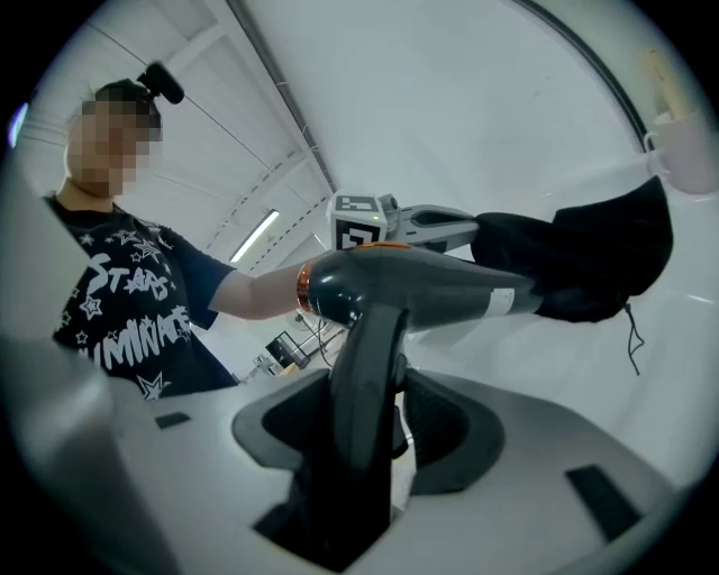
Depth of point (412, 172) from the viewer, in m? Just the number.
0.74

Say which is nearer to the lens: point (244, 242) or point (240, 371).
point (244, 242)

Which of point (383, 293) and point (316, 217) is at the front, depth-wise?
point (383, 293)

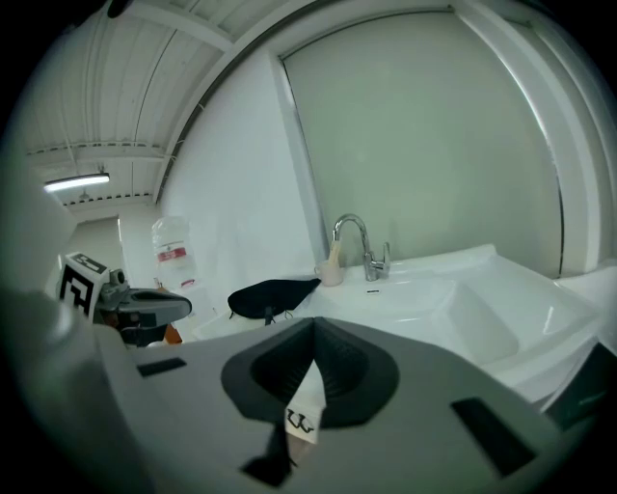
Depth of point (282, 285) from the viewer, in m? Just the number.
0.61

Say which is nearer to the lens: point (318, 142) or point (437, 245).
point (437, 245)

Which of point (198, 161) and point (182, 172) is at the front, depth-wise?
point (198, 161)

